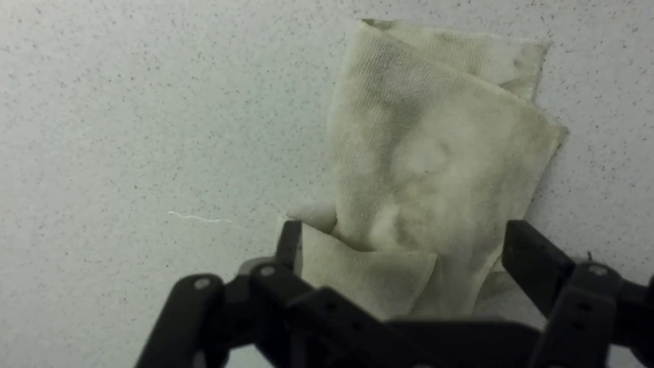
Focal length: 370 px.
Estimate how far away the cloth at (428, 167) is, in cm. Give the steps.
Actual size ≈ 14.0 cm
Edge pixels: (328, 132), (529, 203)
Size in pixels = √((529 − 328)² + (203 − 132)²) = 213 px
Distance from the camera = focal length × actual size ÷ size in pixels = 370 × 14.0 ÷ 213 = 24.3 cm
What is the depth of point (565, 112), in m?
0.245
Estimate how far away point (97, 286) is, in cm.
31.8
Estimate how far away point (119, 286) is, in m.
0.316
